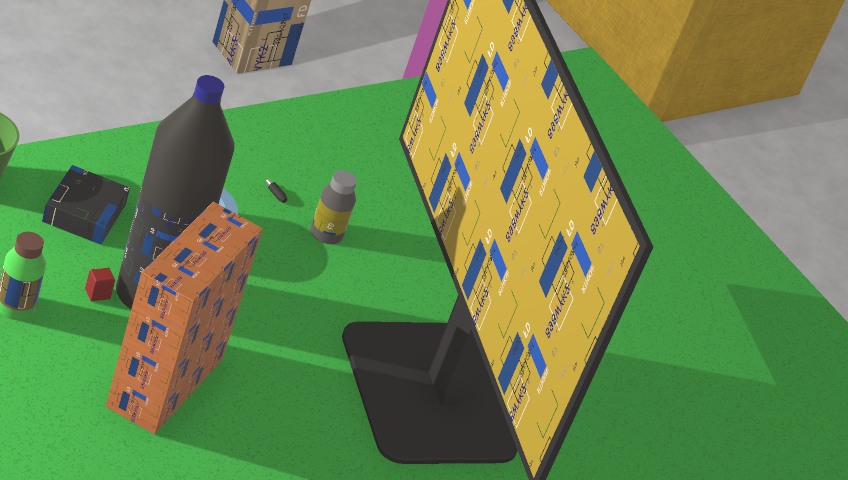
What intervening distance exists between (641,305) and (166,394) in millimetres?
709

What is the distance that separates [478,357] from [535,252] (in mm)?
250

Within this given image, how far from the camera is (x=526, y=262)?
233.4cm

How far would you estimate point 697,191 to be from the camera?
3.040m

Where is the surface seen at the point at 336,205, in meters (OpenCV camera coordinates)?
(-0.106, -0.042, 2.701)

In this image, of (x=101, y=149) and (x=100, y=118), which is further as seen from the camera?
(x=100, y=118)

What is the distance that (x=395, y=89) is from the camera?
302.1 cm

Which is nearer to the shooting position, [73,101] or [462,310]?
[462,310]

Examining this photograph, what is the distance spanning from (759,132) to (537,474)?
2571mm

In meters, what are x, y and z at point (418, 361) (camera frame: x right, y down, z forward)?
(-0.006, 0.142, 2.612)

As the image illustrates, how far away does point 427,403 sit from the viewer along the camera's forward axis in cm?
256.3

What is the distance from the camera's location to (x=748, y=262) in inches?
116.22

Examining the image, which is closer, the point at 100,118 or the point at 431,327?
the point at 431,327

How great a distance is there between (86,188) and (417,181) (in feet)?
1.291

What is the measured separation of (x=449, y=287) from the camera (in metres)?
2.743

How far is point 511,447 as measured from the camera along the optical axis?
2547 millimetres

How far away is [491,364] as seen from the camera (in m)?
2.410
